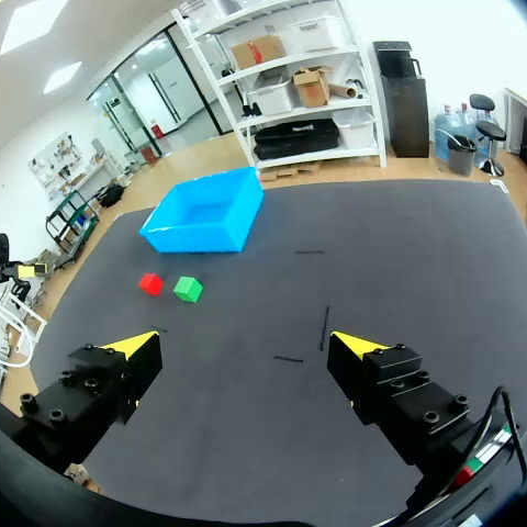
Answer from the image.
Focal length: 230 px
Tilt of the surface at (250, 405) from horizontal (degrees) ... 0
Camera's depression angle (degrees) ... 46
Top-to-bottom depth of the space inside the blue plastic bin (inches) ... 2.9
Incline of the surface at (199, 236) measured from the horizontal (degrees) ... 88
